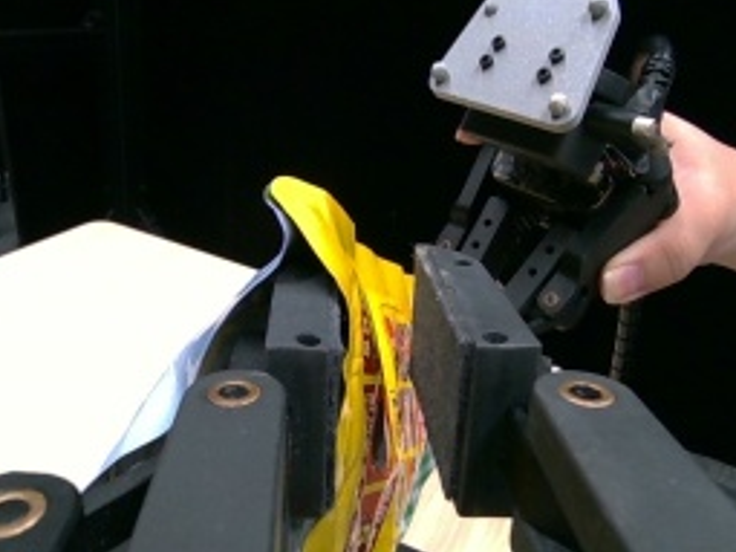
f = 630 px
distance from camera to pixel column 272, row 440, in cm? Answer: 6.6 centimeters.
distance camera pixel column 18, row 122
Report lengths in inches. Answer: 55.4 inches.
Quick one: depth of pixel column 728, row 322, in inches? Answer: 43.8 inches.
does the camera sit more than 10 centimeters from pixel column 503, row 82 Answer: Yes.
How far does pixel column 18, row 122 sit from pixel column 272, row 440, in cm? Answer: 160.4 centimeters.
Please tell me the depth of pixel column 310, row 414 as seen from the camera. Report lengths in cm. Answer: 8.3 centimeters.
